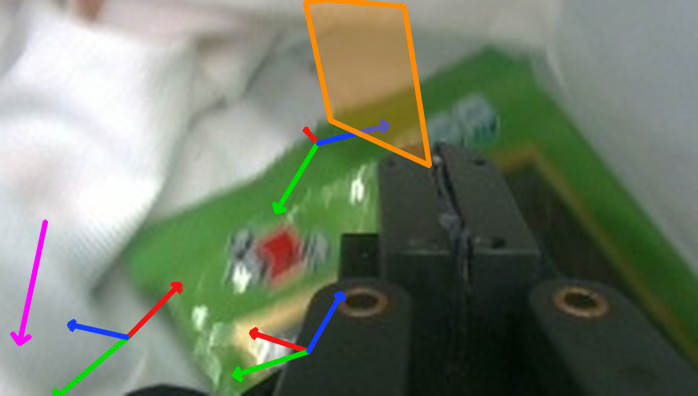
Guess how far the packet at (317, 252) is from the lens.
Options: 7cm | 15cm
15cm
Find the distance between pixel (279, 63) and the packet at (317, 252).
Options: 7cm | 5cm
7cm
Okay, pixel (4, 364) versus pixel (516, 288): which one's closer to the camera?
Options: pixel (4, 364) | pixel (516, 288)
pixel (516, 288)
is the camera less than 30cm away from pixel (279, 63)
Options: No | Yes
Yes
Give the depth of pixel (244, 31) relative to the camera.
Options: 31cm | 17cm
17cm
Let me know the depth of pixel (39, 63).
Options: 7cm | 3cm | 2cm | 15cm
15cm
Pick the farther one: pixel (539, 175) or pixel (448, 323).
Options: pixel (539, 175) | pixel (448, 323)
pixel (539, 175)
